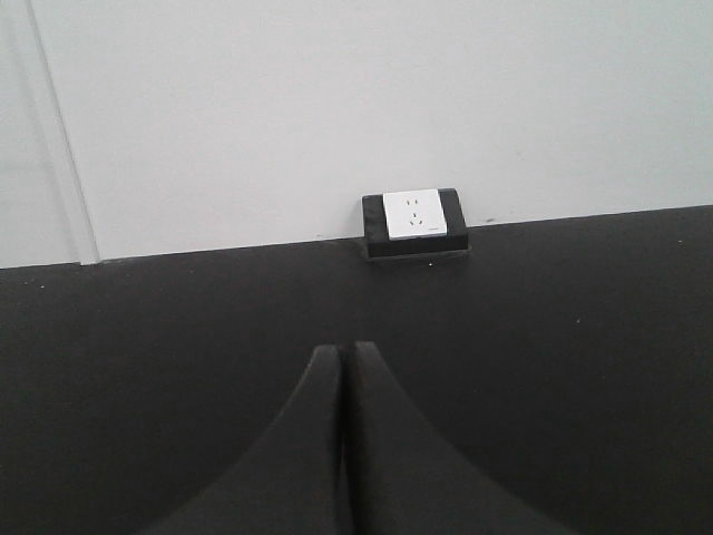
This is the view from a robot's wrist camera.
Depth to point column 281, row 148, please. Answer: 0.815 m.
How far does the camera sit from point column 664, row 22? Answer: Roughly 0.764 m.
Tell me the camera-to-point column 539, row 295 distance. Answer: The depth is 0.646 m.
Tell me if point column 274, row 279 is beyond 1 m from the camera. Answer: No
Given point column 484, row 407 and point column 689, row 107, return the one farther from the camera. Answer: Point column 689, row 107 is further.
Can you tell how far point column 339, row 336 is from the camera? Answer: That's 0.601 m.
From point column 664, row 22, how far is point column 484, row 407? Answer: Approximately 0.626 m.
